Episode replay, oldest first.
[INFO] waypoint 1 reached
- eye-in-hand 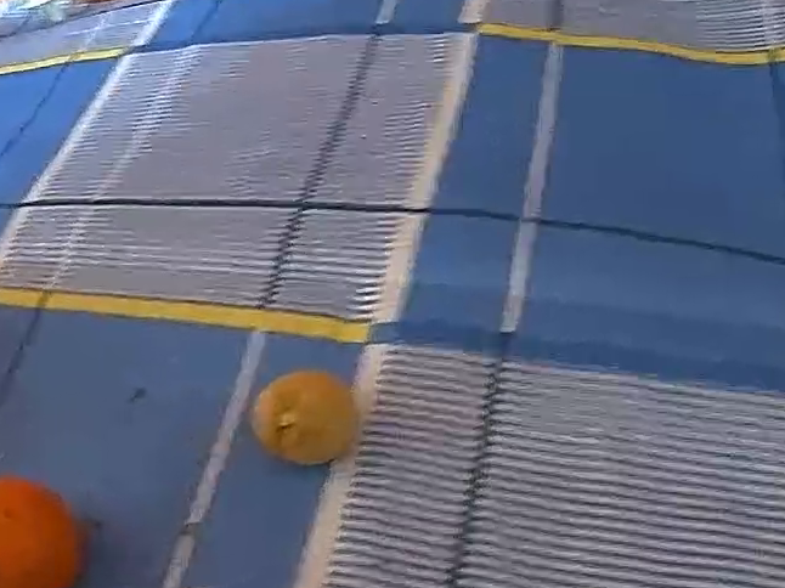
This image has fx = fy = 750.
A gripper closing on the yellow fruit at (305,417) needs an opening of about 0.030 m.
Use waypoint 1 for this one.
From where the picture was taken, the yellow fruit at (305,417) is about 0.194 m away.
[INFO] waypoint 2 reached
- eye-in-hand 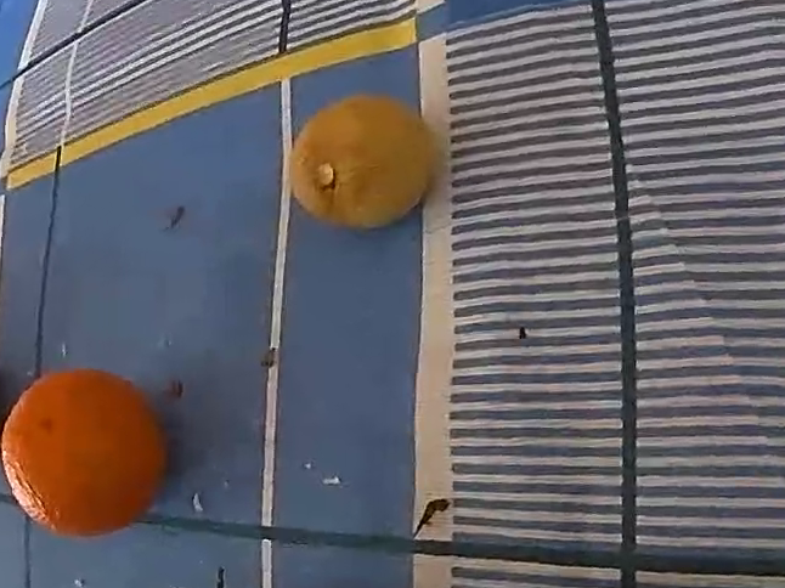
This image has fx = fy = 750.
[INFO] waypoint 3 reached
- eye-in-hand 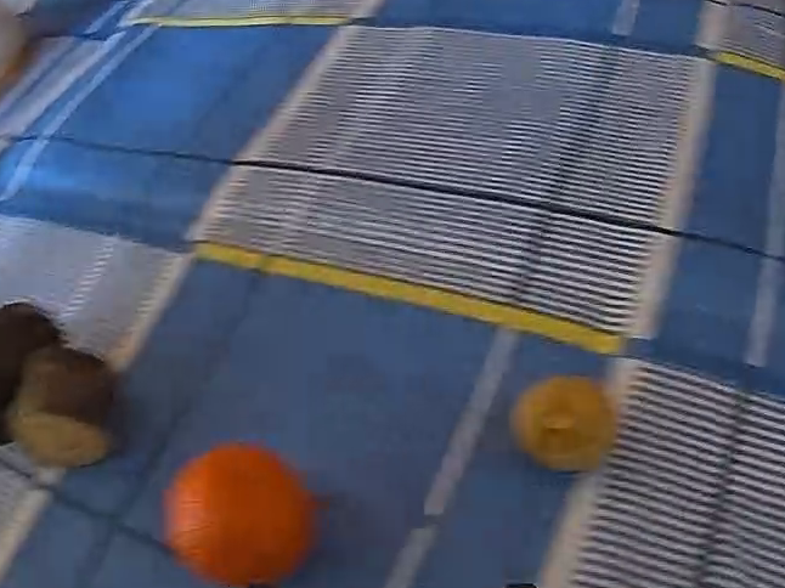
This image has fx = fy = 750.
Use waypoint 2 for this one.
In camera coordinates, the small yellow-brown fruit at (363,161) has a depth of 0.129 m.
